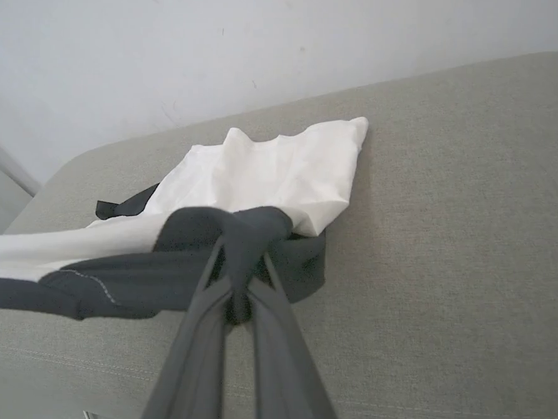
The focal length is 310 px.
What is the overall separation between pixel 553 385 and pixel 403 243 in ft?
0.46

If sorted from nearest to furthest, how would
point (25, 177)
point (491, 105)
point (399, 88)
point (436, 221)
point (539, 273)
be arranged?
point (539, 273)
point (436, 221)
point (491, 105)
point (399, 88)
point (25, 177)

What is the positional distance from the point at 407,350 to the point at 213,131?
0.46m

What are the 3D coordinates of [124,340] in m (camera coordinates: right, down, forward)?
(-0.177, 0.150, 0.336)

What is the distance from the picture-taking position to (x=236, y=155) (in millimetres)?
445

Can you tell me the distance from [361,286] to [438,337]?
2.71 inches

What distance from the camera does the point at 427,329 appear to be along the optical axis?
10.42 inches

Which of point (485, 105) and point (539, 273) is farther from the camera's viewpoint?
point (485, 105)

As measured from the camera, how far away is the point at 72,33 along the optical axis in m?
0.65

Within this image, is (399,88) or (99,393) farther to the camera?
(399,88)

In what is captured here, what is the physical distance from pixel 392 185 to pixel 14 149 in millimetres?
1236

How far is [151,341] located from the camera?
0.33 m

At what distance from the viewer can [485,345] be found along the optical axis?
0.815 feet

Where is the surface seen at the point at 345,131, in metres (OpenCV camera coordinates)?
(0.085, -0.102, 0.413)

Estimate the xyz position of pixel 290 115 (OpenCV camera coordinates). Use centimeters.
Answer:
(1.8, -15.9, 52.2)

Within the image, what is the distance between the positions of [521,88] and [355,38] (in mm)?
309

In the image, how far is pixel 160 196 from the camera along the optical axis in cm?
42.5

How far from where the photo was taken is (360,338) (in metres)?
0.28

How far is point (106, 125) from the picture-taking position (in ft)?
2.76

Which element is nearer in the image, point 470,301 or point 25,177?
point 470,301

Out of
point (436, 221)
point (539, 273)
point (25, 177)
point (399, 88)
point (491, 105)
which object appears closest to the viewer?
point (539, 273)

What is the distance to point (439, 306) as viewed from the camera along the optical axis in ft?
0.89

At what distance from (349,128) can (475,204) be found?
6.88 inches
